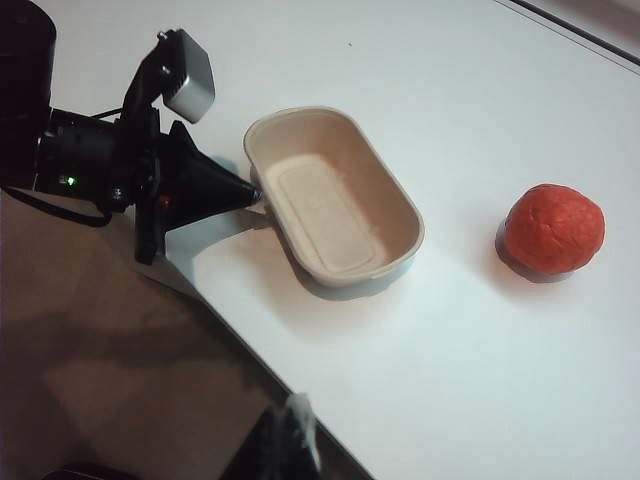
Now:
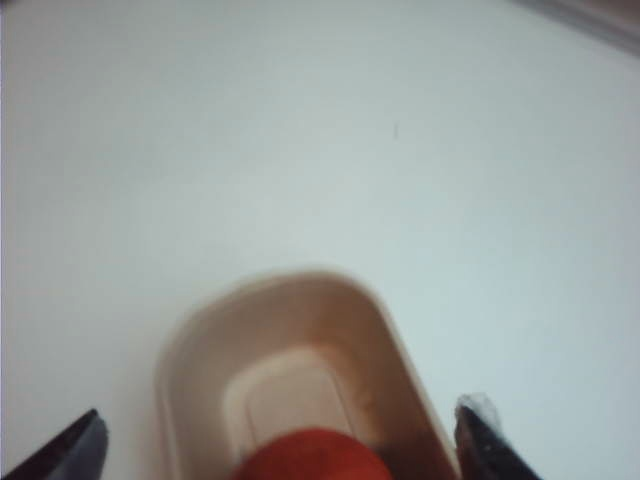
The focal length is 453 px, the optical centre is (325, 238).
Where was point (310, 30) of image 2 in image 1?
out of view
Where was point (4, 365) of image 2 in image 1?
hidden
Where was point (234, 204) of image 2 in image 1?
[256, 81]
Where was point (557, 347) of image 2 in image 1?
[440, 153]
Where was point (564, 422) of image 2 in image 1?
[440, 184]
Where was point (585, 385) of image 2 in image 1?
[452, 169]
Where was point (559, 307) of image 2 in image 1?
[443, 135]
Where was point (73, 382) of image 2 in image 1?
hidden
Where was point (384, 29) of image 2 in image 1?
out of view
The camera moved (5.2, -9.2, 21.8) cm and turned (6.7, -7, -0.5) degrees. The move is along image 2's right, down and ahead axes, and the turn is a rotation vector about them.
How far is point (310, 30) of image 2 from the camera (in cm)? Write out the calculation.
In image 1: out of view, so can't triangulate
Depth ≈ 43.7 cm
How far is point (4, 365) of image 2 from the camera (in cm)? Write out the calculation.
In image 1: hidden, so can't triangulate
Depth ≈ 26.3 cm
